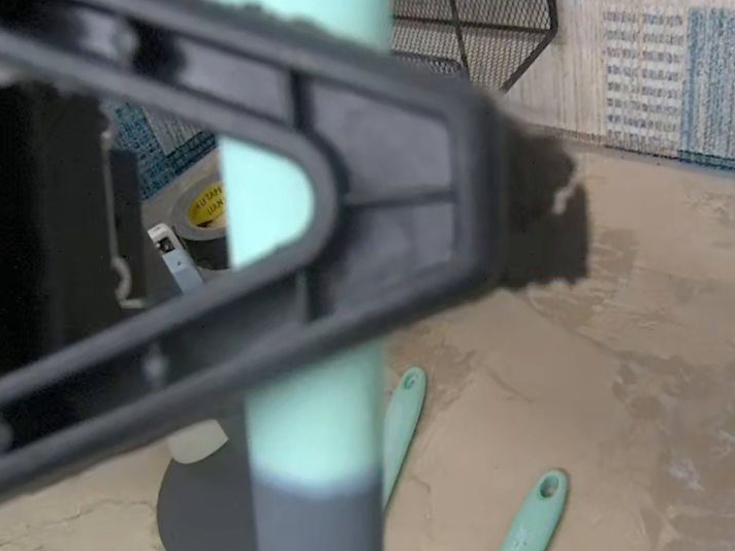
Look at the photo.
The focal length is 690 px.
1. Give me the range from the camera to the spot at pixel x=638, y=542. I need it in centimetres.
Roughly 33 centimetres from the viewpoint.
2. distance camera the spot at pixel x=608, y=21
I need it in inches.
It's roughly 22 inches from the lens.
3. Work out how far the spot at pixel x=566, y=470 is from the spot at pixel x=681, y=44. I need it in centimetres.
~33 centimetres
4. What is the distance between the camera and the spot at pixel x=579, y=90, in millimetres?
603 millimetres, roughly.
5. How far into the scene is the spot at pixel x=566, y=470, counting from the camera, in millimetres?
Maybe 375 millimetres.
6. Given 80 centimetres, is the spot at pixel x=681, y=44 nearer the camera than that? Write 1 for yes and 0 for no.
1
